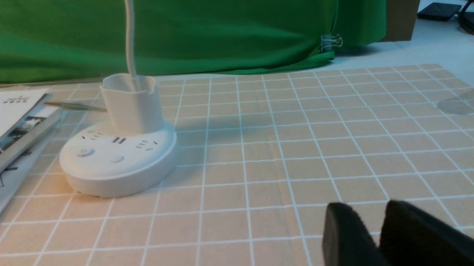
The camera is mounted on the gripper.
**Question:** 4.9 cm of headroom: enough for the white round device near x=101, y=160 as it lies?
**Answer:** yep

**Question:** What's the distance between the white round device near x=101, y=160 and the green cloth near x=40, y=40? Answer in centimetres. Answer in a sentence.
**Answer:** A string stretched from the white round device near x=101, y=160 to the green cloth near x=40, y=40 would measure 36.5 cm.

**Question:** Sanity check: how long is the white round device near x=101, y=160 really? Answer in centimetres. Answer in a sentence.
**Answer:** The estimated length of the white round device near x=101, y=160 is 13.1 cm.

